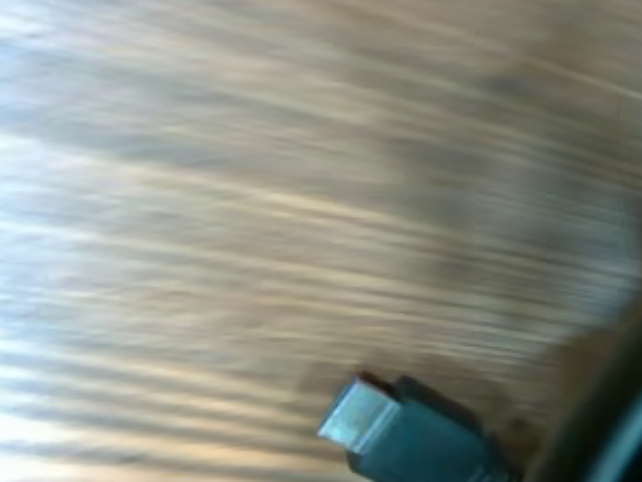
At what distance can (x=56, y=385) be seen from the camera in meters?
0.138

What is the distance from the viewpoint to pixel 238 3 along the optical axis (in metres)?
0.121

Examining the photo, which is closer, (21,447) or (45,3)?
(45,3)

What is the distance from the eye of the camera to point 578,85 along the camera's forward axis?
0.130 m

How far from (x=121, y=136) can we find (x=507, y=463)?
100 mm

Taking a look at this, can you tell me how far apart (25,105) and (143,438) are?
6.2 centimetres

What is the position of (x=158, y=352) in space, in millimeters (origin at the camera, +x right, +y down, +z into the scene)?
(-28, 20, 138)

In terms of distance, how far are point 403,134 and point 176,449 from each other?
0.244 ft

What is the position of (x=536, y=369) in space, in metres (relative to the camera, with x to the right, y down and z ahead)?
(0.046, 0.028, 0.149)

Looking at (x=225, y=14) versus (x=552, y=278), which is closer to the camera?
(x=225, y=14)

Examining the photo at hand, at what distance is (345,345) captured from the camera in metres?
0.142

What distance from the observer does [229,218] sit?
5.19 inches

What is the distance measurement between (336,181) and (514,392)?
6.0 cm

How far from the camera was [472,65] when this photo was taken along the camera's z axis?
127 millimetres

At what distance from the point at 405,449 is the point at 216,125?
0.073 metres

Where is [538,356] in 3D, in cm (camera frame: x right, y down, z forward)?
(4.6, 2.4, 14.8)

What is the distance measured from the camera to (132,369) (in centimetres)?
13.9

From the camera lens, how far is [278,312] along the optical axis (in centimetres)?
13.8

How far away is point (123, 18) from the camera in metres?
0.121

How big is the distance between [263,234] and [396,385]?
0.041 meters
